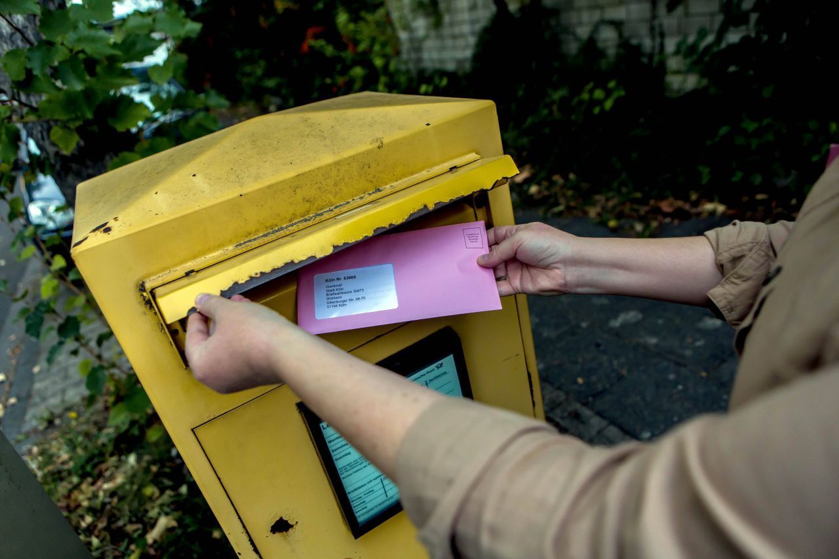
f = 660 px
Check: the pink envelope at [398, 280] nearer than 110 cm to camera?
yes

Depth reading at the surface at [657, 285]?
about 80.5 cm

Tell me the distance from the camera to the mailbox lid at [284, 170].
about 68.9 cm

